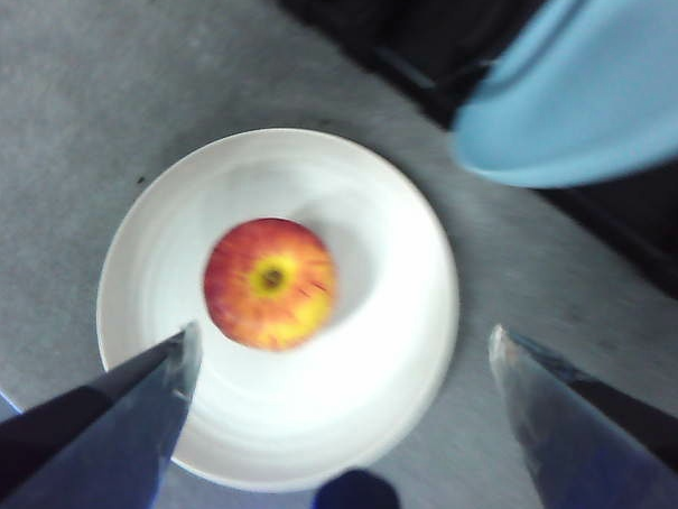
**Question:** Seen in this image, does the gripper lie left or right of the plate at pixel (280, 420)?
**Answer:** Right.

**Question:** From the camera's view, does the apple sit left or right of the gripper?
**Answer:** Left.

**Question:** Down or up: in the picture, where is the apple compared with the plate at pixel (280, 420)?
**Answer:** Up.

